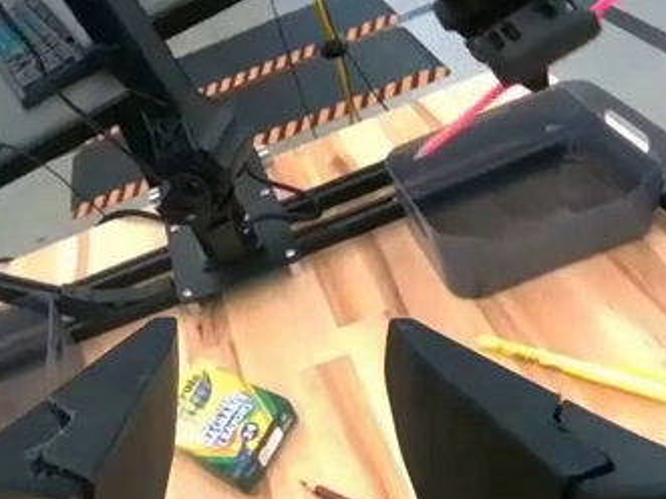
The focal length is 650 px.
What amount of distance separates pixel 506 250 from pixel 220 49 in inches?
106.12

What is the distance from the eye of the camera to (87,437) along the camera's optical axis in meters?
0.063

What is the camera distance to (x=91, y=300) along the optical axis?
61.3 centimetres

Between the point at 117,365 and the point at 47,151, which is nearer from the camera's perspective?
the point at 117,365

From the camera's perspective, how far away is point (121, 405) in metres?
0.071

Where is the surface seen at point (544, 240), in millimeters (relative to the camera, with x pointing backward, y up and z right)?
(-556, 8, 166)

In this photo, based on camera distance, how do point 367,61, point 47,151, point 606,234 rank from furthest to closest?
point 367,61
point 47,151
point 606,234

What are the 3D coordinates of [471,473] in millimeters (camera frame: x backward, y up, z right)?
(-82, -27, 16)

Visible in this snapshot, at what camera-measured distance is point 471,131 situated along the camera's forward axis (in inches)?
24.93

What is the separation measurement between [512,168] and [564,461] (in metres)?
0.629

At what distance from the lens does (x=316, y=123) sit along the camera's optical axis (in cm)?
235.6

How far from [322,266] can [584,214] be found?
9.11 inches

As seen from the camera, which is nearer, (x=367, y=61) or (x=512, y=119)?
(x=512, y=119)

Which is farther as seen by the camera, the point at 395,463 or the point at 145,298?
the point at 145,298

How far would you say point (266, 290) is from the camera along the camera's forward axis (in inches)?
25.04

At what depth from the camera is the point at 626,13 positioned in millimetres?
2474

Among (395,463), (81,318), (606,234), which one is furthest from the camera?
(81,318)

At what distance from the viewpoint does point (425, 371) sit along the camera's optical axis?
93 millimetres

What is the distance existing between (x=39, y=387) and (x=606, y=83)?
2.076 metres

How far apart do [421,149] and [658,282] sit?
0.712 ft

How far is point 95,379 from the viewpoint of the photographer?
77 mm

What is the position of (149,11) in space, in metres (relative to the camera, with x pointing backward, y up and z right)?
(-0.884, 0.337, -0.258)

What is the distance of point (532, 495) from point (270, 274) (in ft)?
1.922
